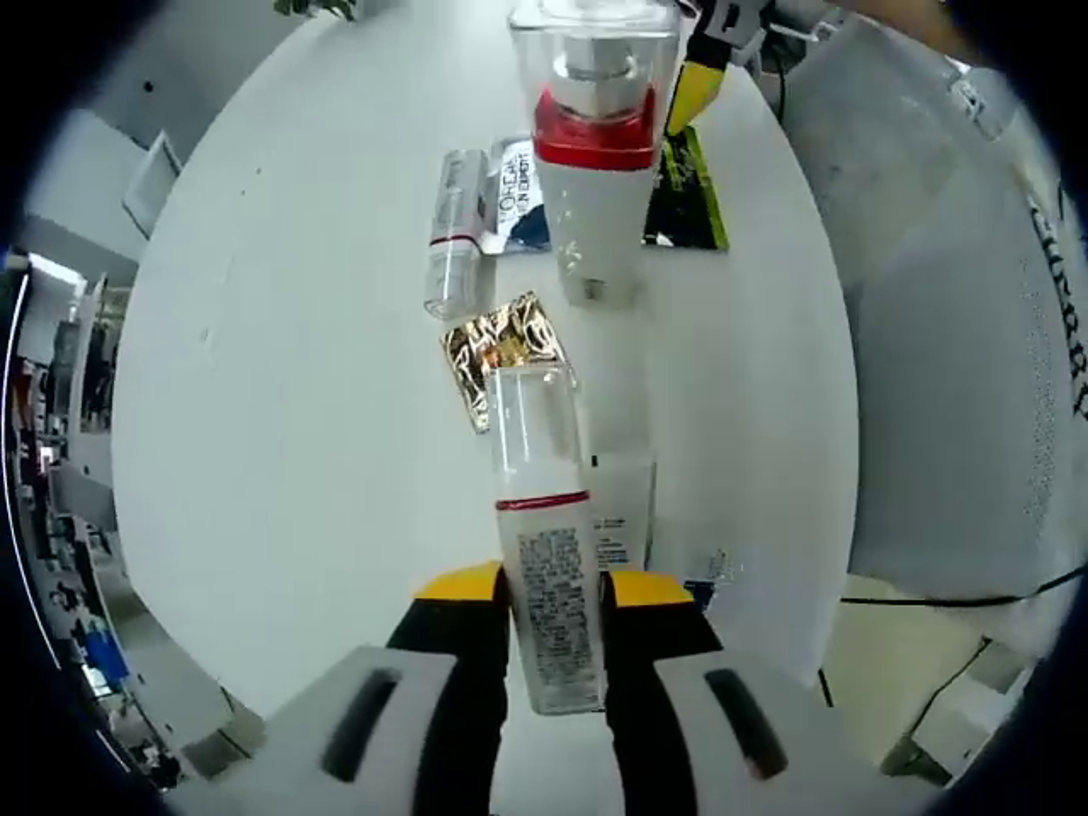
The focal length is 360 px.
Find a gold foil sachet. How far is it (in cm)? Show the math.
Pixel: (498, 349)
Edges: (459, 385), (555, 333)
Apparent span = sqrt((555 - 459)^2 + (385 - 333)^2) = 109 px
True span: about 6.4 cm
Distance from the camera = focal length * true span / apparent span = 360 * 6.4 / 109 = 21.1 cm
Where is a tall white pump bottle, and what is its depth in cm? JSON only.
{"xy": [590, 170], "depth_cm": 8.7}
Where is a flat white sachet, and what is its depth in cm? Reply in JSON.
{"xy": [623, 507], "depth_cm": 18.1}
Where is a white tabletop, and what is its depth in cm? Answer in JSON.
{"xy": [272, 391], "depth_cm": 22.9}
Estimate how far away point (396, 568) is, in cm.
20.4
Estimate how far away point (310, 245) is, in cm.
23.9
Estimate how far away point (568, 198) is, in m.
0.10
